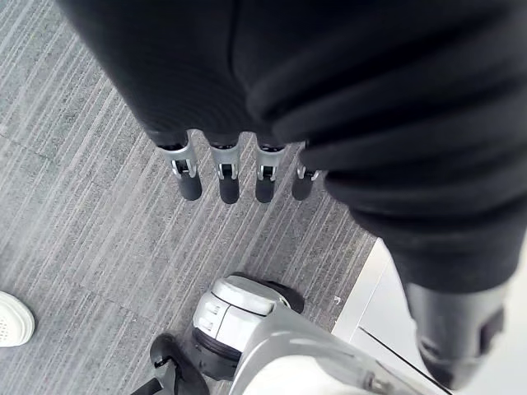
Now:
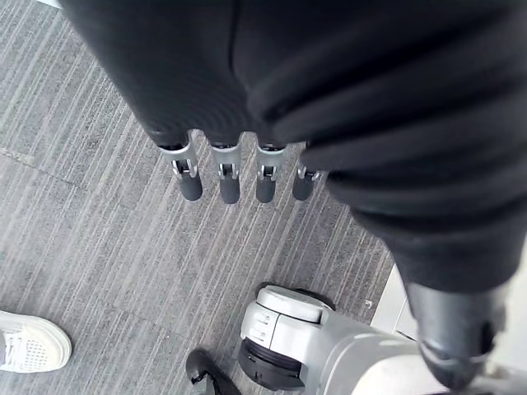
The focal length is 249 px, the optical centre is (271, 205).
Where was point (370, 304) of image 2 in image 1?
[338, 300]
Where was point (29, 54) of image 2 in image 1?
[11, 20]
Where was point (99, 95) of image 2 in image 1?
[79, 67]
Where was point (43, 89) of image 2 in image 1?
[22, 57]
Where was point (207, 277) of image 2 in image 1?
[179, 263]
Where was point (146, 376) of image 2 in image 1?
[109, 358]
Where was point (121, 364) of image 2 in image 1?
[85, 344]
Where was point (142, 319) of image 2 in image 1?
[109, 301]
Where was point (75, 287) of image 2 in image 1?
[42, 264]
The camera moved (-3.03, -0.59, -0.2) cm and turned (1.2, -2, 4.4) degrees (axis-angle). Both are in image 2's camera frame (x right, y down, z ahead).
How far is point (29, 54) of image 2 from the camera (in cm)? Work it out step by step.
In image 1: (11, 20)
Lens distortion: too large to triangulate
Depth ~ 55.8 cm
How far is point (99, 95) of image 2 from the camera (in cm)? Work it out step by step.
In image 1: (79, 67)
Lens distortion: small
Corrected for the turn = (79, 67) rotated by (-1.2, 2, -4.4) degrees = (85, 91)
Parallax in x = 85 - 99 = -14 px
Pixels from centre = 85 - 271 = -186 px
Depth = (focal length * move right - pixels from centre * move ahead) / parallax = (249 * (-3.03) - (-186) * (-0.2)) / (-14) = (-754.47 - 37.2) / (-14) = -791.67 / (-14) = 56.5 cm
